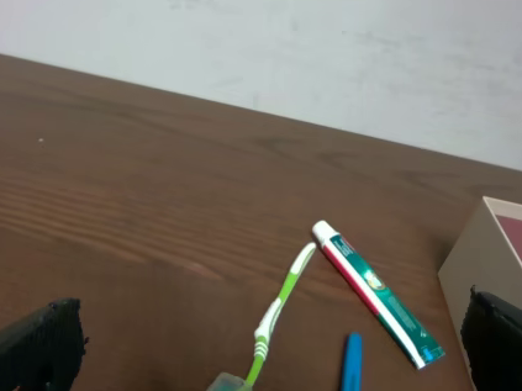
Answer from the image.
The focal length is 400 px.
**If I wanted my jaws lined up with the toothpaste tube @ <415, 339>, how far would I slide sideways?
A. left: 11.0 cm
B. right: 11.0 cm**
B. right: 11.0 cm

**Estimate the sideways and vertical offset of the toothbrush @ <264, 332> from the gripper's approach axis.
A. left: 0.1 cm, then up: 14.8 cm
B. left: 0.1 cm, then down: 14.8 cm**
B. left: 0.1 cm, then down: 14.8 cm

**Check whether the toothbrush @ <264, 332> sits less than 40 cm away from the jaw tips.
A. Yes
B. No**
A. Yes

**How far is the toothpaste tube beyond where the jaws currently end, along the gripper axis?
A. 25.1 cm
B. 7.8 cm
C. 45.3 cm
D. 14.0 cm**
D. 14.0 cm

